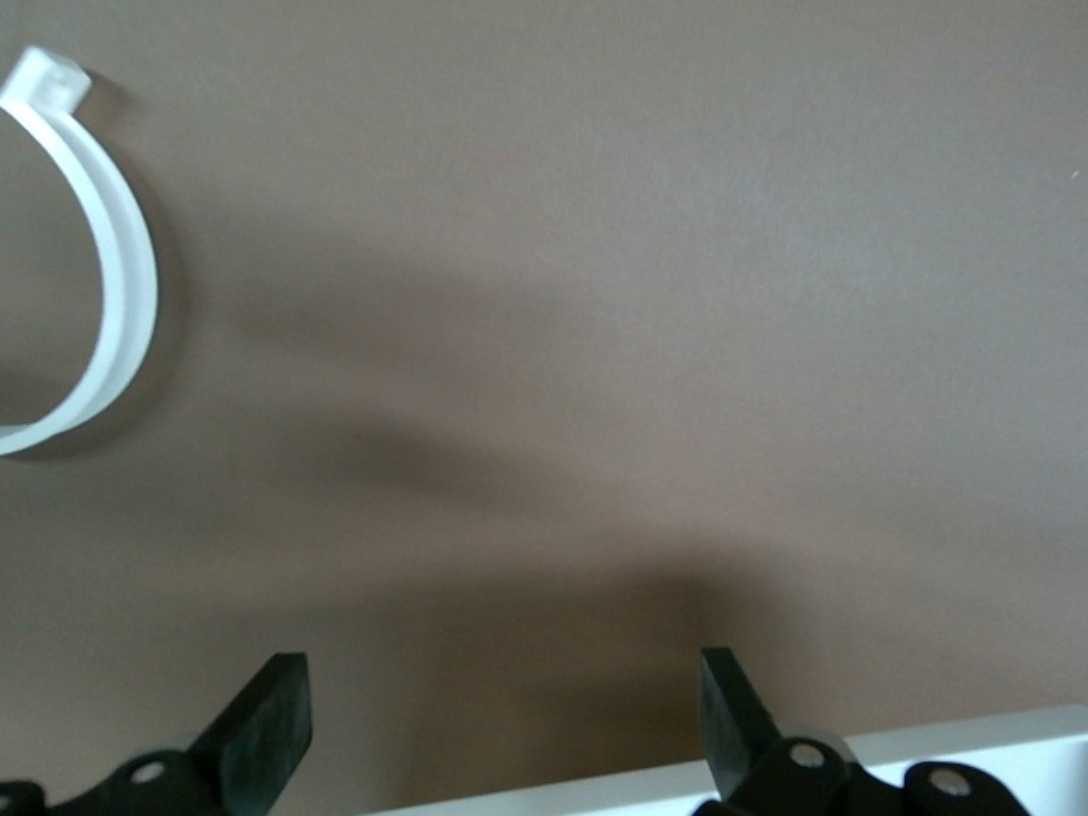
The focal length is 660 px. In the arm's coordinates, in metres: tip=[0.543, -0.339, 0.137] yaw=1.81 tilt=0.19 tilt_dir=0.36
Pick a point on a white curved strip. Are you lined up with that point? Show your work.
White curved strip: at (43, 89)
Spot straight below the gripper: (519, 464)
Gap right in the image ≈ -0.172 m
Gap up in the image ≈ 0.158 m
Image right, in the arm's axes = (cos(yaw), sin(yaw)) = (cos(1.81), sin(1.81)) = (-0.237, 0.972)
Image up, in the arm's axes = (-sin(yaw), cos(yaw)) = (-0.972, -0.237)
Move = gap right * image right + gap up * image up = -0.172 * (-0.237, 0.972) + 0.158 * (-0.972, -0.237) = (-0.113, -0.205) m
Goal = tip + move = (0.543, -0.339) + (-0.113, -0.205) = (0.430, -0.544) m
Length of the move = sqrt((-0.113)^2 + (-0.205)^2) = 0.234 m
Lined up (within 0.02 m)? 0.234 >= 0.02, so no
